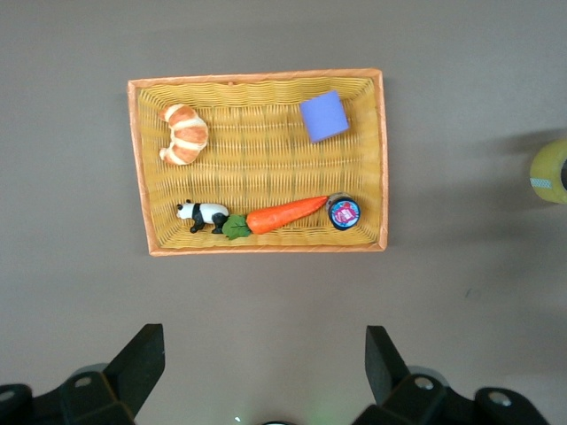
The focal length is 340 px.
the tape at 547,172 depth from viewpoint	54.6 centimetres
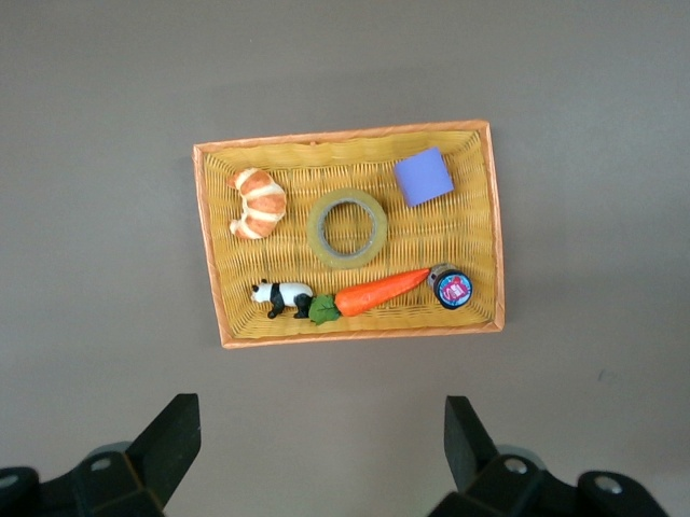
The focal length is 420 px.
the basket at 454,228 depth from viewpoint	61.3 centimetres
